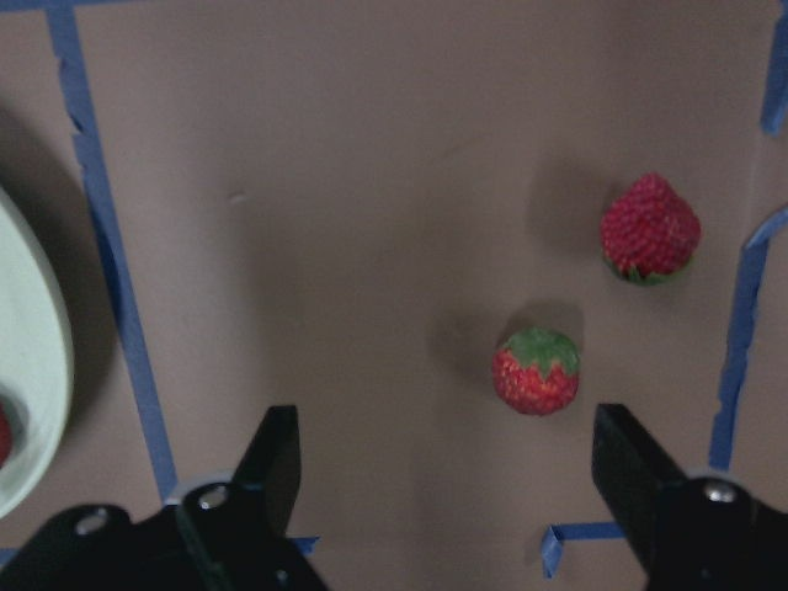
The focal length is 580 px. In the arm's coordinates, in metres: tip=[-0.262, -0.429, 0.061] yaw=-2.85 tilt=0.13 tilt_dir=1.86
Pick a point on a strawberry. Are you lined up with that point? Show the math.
Strawberry: pixel (537, 363)
Spot straight below the gripper: (436, 333)
Offset right in the image ≈ 0.034 m
Offset up in the image ≈ -0.001 m
Image right, in the arm's axes = (cos(yaw), sin(yaw)) = (cos(-2.85), sin(-2.85)) = (-0.958, -0.287)
Image up, in the arm's axes = (-sin(yaw), cos(yaw)) = (0.287, -0.958)
Move = offset right * image right + offset up * image up = 0.034 * (-0.958, -0.287) + (-0.001) * (0.287, -0.958) = (-0.033, -0.009) m
Goal = tip + move = (-0.262, -0.429) + (-0.033, -0.009) = (-0.295, -0.438) m
Distance to move = sqrt((-0.033)^2 + (-0.009)^2) = 0.034 m
Lined up (within 0.02 m)? 0.034 >= 0.02, so no
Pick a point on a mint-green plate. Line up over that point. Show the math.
Mint-green plate: pixel (37, 353)
Spot straight below the gripper: (436, 333)
Offset right in the image ≈ -0.149 m
Offset up in the image ≈ 0.000 m
Image right, in the arm's axes = (cos(yaw), sin(yaw)) = (cos(-2.85), sin(-2.85)) = (-0.958, -0.287)
Image up, in the arm's axes = (-sin(yaw), cos(yaw)) = (0.287, -0.958)
Move = offset right * image right + offset up * image up = -0.149 * (-0.958, -0.287) + 0.000 * (0.287, -0.958) = (0.143, 0.043) m
Goal = tip + move = (-0.262, -0.429) + (0.143, 0.043) = (-0.119, -0.386) m
Distance to move = sqrt(0.143^2 + 0.043^2) = 0.149 m
Lined up to begin with (within 0.02 m)? 0.149 >= 0.02, so no
